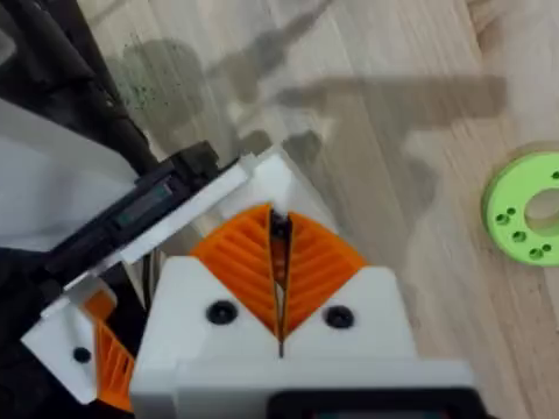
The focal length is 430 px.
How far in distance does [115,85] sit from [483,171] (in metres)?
0.320

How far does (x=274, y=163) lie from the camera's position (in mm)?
194

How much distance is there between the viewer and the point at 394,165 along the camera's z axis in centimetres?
35.5

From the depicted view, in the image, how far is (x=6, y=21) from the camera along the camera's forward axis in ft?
0.598

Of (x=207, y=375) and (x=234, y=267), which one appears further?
(x=234, y=267)

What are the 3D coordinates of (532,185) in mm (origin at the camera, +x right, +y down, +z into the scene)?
(189, -18, 323)

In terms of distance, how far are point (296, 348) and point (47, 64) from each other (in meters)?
0.168

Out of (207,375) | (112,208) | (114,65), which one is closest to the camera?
(207,375)

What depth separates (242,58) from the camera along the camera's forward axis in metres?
0.351

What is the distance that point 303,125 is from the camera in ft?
1.173

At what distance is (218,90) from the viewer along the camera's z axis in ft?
1.184

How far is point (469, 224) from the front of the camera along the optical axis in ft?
1.173

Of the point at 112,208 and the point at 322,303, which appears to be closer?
the point at 322,303

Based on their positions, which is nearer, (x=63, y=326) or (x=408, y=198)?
(x=63, y=326)

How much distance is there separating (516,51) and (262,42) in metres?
0.193

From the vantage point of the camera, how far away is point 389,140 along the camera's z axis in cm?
35.0

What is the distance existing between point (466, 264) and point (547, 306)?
0.076m

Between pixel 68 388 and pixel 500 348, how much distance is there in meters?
0.345

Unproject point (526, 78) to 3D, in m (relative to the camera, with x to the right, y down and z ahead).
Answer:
(0.186, -0.099, 0.323)

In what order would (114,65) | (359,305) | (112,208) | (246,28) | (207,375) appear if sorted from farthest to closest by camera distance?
(114,65) > (246,28) > (112,208) > (359,305) > (207,375)

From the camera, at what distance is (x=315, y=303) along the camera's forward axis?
0.151m

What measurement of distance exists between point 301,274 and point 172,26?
277mm

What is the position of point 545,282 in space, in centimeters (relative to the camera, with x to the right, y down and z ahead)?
(22.1, 6.0, 36.0)
